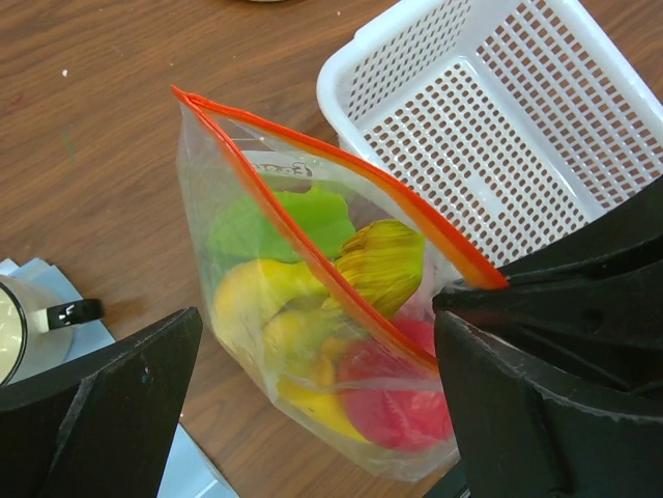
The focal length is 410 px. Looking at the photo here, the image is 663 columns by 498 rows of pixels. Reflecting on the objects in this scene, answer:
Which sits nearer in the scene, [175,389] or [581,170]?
[175,389]

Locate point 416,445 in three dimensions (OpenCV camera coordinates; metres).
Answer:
(0.041, 0.101, 0.211)

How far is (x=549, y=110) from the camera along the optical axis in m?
0.424

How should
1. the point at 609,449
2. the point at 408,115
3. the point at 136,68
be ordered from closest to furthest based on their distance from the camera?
1. the point at 609,449
2. the point at 136,68
3. the point at 408,115

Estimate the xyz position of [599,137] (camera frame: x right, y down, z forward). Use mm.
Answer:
(267, -117, 409)

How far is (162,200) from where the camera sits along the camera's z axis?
351 millimetres

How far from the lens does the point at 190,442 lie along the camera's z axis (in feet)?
1.063

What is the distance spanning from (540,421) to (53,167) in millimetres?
392

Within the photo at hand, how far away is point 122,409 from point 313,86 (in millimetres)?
369

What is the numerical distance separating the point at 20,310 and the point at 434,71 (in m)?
0.419

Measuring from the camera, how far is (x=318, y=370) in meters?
0.201

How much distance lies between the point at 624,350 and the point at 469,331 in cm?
5.9

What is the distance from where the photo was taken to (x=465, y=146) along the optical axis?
42.8cm

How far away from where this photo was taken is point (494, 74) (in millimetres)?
438

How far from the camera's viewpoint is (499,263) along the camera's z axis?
41.9 cm

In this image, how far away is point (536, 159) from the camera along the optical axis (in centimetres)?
45.0

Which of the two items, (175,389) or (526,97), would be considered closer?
(175,389)
